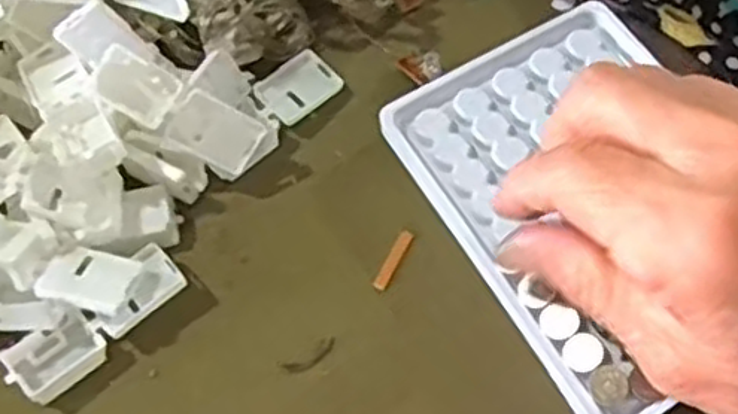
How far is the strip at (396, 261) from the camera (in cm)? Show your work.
Endpoints: (409, 231), (376, 290)
True size ≈ 2.2 cm
Size in pixels = √((409 - 376)² + (290 - 231)²) = 68 px
Focal length ≈ 920 px
Distance = focal length · true size / size in pixels = 920 · 2.2 / 68 = 29.8 cm
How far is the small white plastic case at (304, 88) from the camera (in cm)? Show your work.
Endpoints: (264, 112), (329, 66)
True size ≈ 2.9 cm
Size in pixels = √((329 - 264)² + (112 - 66)²) = 80 px
Distance = focal length · true size / size in pixels = 920 · 2.9 / 80 = 33.4 cm
